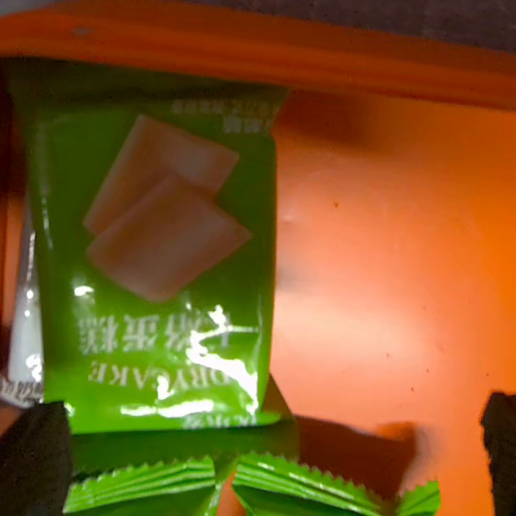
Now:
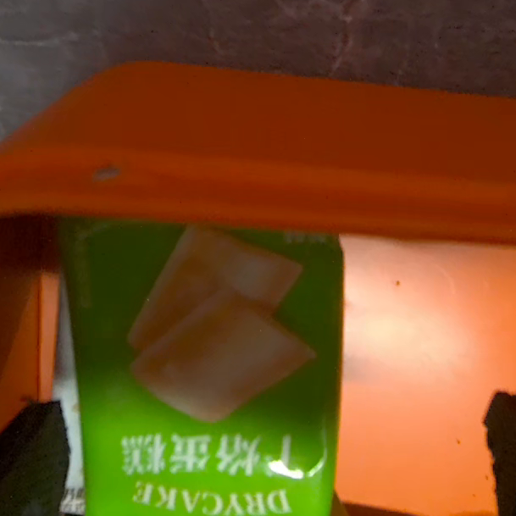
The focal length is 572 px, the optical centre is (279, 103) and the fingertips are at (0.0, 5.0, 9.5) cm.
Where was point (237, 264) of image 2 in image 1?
[182, 153]
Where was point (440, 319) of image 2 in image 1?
[371, 238]
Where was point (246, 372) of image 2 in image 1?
[190, 254]
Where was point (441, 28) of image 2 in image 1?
out of view
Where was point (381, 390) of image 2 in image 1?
[317, 303]
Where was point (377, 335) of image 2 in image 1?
[315, 251]
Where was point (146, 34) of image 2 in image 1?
out of view
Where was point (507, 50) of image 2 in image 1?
out of view
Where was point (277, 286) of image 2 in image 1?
[217, 173]
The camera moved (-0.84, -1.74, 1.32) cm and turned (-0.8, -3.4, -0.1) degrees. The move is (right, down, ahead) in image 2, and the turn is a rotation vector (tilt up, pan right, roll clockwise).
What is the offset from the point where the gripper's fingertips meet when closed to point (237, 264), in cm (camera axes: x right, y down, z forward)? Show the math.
Same point in image 1: (182, 153)
Lens distortion: small
Corrected for the turn = (182, 153) rotated by (0.8, 3.4, 0.1) degrees = (217, 144)
Disparity in y = 144 - 264 = -120 px
Pixels from centre = 144 - 103 = 41 px
Depth = (focal length * move down - pixels from centre * move ahead) / disparity = (572 * (-1.74) - 41 * 1.32) / (-120) = (-995.28 - 54.12) / (-120) = -1049.4 / (-120) = 8.7 cm
Right of the camera ~ -0.6 cm
Down from the camera ~ 2.3 cm
From the fingertips = (right, down, depth) - fingertips = (-0.6, 2.3, 8.7) - (0.0, 5.0, 9.5) = (-0.6, -2.7, -0.8) cm
Between the fingers? no
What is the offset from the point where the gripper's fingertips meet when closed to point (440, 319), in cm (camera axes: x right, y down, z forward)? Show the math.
Same point in image 1: (371, 238)
Lens distortion: small
Corrected for the turn = (371, 238) rotated by (0.8, 3.4, 0.1) degrees = (406, 231)
Disparity in y = 231 - 319 = -88 px
Pixels from centre = 231 - 103 = 128 px
Depth = (focal length * move down - pixels from centre * move ahead) / disparity = (572 * (-1.74) - 128 * 1.32) / (-88) = (-995.28 - 168.96) / (-88) = -1164.24 / (-88) = 13.2 cm
Right of the camera ~ 3.7 cm
Down from the camera ~ 4.7 cm
From the fingertips = (right, down, depth) - fingertips = (3.7, 4.7, 13.2) - (0.0, 5.0, 9.5) = (3.7, -0.3, 3.7) cm
Between the fingers? no
